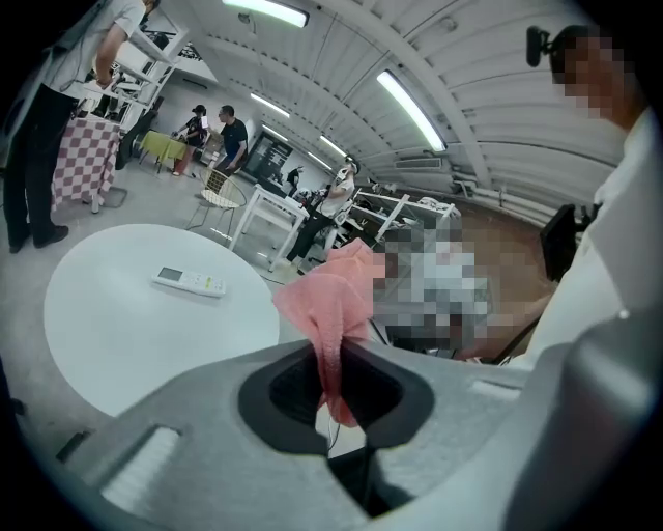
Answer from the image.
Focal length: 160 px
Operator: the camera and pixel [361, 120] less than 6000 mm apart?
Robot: yes
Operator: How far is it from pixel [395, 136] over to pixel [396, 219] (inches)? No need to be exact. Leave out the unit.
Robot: 65
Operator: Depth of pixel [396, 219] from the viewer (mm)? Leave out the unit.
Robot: 2714
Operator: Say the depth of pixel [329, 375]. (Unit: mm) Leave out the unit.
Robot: 86
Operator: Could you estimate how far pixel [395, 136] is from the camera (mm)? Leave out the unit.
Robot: 2410
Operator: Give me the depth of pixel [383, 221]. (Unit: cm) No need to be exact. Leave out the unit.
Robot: 291
